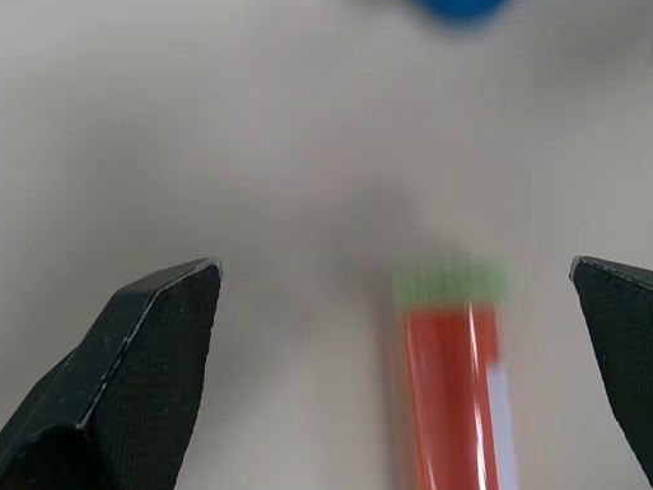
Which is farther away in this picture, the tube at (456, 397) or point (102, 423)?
The tube at (456, 397) is more distant.

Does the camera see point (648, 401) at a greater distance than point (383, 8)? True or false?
False

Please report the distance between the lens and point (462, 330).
5.6 inches, roughly.

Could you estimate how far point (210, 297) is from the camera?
3.7 inches, roughly.

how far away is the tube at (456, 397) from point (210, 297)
~3.2 inches

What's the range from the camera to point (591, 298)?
About 3.6 inches from the camera.

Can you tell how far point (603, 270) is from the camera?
Its depth is about 3.4 inches.

